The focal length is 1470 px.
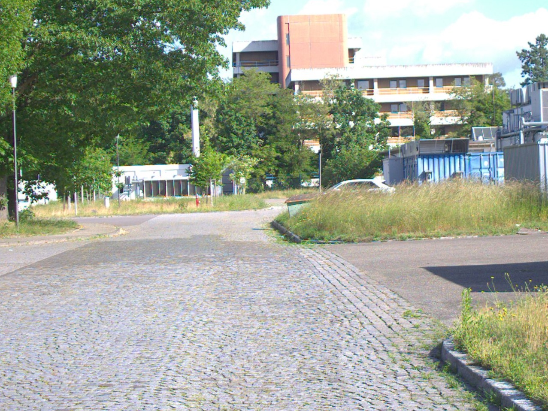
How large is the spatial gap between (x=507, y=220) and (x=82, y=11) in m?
21.4

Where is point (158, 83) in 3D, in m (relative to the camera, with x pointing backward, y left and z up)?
(-54.20, 4.24, 4.49)

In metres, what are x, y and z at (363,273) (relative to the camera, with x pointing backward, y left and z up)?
(-24.20, -1.47, -1.12)

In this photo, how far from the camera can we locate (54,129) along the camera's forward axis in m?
55.2

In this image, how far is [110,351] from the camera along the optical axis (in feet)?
44.0

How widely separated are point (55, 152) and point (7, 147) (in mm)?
8677

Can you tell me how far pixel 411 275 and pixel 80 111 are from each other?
30302 millimetres

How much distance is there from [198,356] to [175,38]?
41.7 meters

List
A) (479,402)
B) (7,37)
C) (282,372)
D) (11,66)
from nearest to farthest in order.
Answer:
(479,402), (282,372), (11,66), (7,37)

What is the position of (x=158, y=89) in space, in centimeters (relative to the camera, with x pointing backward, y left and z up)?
(-5440, 428, 426)

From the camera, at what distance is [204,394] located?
10.7 meters

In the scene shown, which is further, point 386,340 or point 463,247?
point 463,247

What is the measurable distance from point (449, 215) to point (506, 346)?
83.8 ft

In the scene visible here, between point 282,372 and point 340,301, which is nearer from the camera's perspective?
point 282,372

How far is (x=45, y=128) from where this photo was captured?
54.3 metres

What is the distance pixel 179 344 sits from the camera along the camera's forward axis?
13718mm

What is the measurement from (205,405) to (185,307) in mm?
7891

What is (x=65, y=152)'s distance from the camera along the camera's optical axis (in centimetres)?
5940

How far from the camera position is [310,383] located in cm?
1120

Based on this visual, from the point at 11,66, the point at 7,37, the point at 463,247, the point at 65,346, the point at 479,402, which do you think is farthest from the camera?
the point at 7,37

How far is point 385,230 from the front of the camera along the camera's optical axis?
37121 millimetres

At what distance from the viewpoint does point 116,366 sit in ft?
40.2

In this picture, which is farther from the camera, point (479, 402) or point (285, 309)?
point (285, 309)
